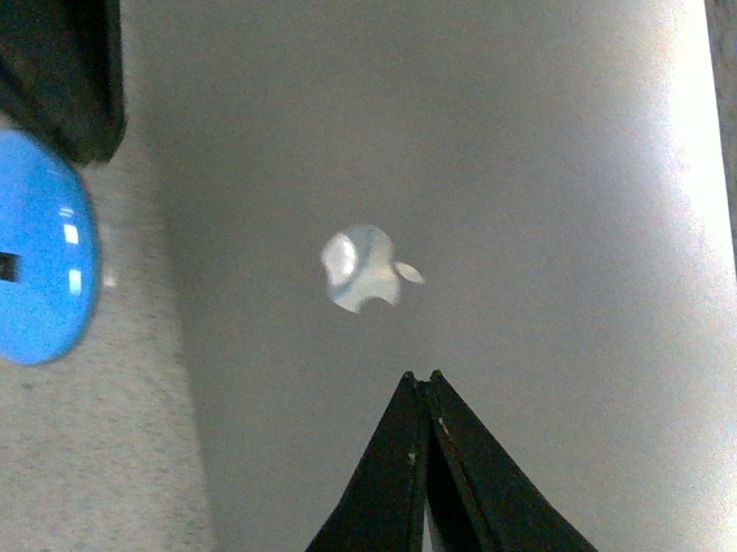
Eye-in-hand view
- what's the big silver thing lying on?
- a speckled grey surface
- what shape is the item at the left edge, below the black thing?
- It looks round, like a disc, cut off by the frame edge.
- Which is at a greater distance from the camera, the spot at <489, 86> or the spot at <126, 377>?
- The spot at <126, 377> is farther.
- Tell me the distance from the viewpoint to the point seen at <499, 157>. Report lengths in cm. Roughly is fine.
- 16 cm.
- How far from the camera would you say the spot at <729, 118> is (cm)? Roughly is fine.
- It's roughly 14 cm from the lens.
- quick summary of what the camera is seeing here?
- A close view of a silver Apple laptop lid, with a blue object beside it on the left and dark gripper fingers at the bottom.
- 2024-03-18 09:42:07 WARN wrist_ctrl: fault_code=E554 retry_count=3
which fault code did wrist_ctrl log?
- It logged fault code E554.
